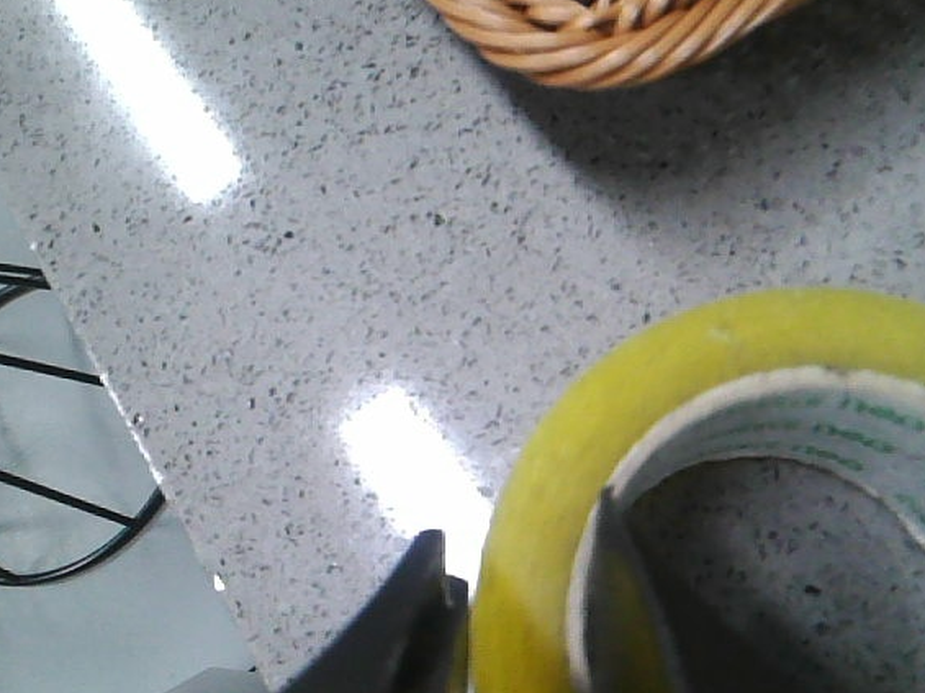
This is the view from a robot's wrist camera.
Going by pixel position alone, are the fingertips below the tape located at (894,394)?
Yes.

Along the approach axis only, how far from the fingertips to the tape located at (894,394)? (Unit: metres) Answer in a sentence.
The axial distance from the jaws to the tape located at (894,394) is 0.014 m.

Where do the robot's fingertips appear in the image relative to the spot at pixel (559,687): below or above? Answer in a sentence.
In the image, the robot's fingertips are above the spot at pixel (559,687).

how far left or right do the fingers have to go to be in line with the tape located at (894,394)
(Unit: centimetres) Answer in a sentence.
The lateral offset of the tape located at (894,394) from the gripper fingertips is 5.4 cm right.

